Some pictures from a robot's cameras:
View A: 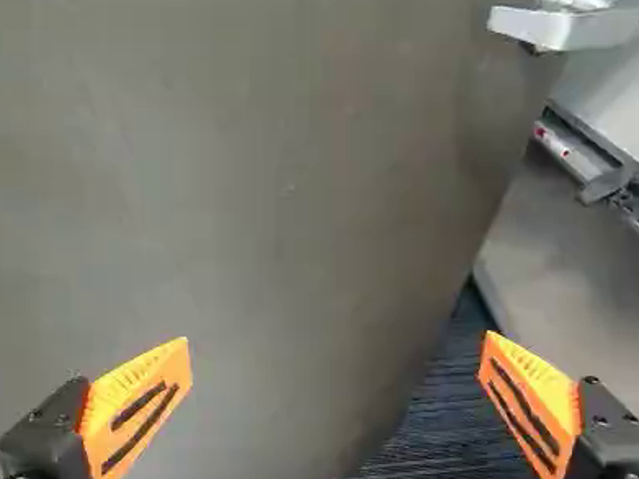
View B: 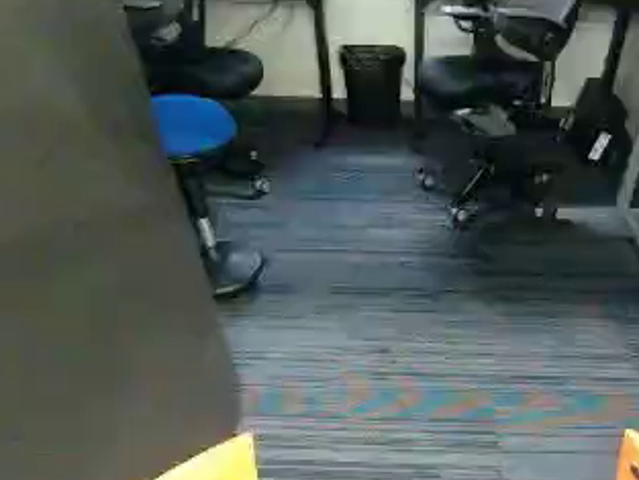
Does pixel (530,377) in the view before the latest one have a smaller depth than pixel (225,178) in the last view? yes
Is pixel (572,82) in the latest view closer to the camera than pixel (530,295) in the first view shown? no
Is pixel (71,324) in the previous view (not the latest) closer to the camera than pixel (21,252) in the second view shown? yes
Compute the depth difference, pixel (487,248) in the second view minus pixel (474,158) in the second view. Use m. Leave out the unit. -0.65
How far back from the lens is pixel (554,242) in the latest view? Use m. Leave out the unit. 1.88
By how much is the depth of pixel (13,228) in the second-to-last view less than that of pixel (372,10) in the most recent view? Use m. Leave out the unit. 2.89
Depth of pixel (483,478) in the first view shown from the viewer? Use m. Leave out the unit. 0.97
